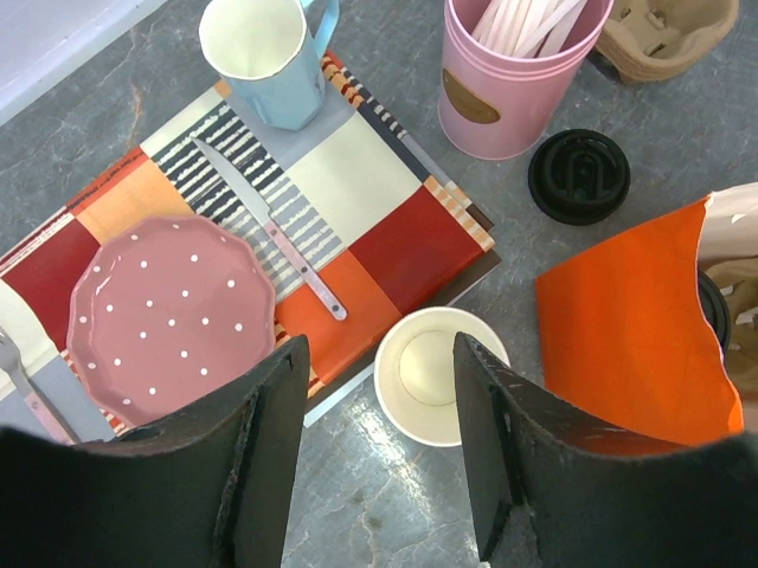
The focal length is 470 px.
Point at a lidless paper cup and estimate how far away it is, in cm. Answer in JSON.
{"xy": [432, 373], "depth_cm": 38.3}
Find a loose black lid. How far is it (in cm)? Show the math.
Position in the image: (579, 176)
Opposite edges: (527, 177), (630, 177)
Size in the image = 630 - 527 = 103 px
Actual size: about 8.9 cm
Depth = focal length * actual size / size in the image = 470 * 8.9 / 103 = 40.6 cm
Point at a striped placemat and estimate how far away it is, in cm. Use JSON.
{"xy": [345, 178], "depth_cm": 44.0}
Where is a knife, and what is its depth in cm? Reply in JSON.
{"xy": [267, 226], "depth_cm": 43.5}
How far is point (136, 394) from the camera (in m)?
0.421
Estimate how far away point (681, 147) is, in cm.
42.3
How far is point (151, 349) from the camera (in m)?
0.426
